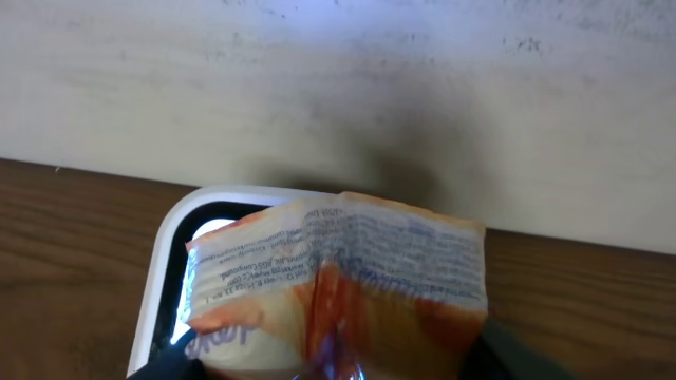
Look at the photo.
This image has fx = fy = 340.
The distance between the lens and the white-rimmed scanner at 169,248 is 4.3 inches.
Looking through the camera, the spot at 337,273 is about 2.5 inches away.
Between the spot at 485,108 and the spot at 89,312, the lens is nearest to the spot at 485,108.
The spot at 448,116 has a depth from the camera of 5.9 inches.
Between the spot at 636,130 and the spot at 371,326, the one that lies farther from the camera is the spot at 636,130.
Relative to the camera, the spot at 555,211 sits at a depth of 8.0 inches.
The estimated distance from the white-rimmed scanner at 169,248 to the spot at 337,273 is 2.7 inches.
